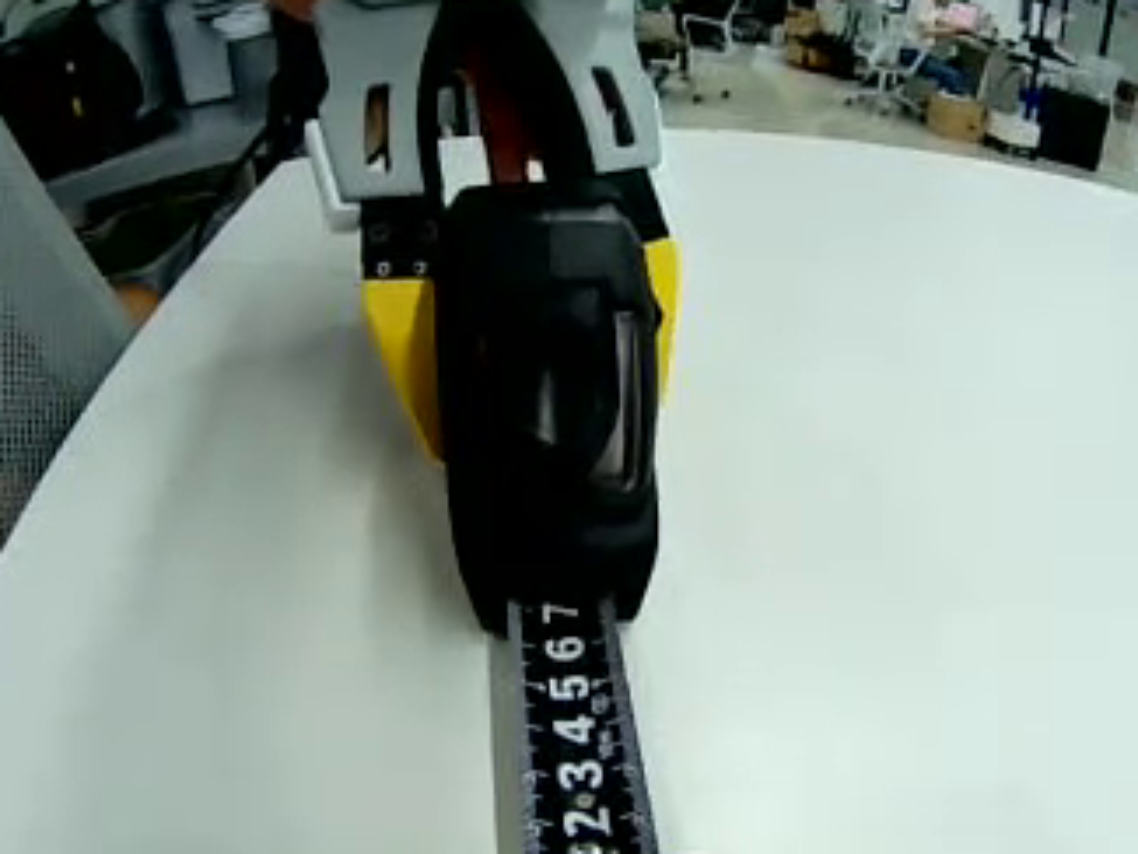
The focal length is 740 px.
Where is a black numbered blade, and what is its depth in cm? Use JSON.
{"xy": [593, 841], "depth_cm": 11.9}
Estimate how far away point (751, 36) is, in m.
4.59
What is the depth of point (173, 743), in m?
0.14
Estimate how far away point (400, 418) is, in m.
0.23
